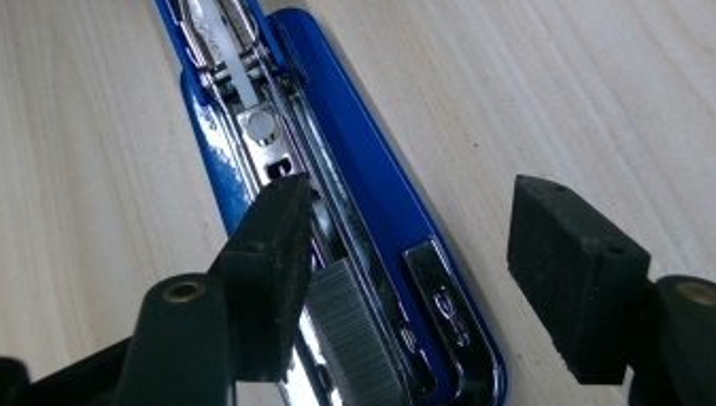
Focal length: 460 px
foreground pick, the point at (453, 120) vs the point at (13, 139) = The point at (453, 120)
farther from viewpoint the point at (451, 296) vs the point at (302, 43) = The point at (302, 43)
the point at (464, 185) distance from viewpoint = 135 mm
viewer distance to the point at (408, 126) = 141 mm
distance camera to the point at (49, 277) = 156 mm
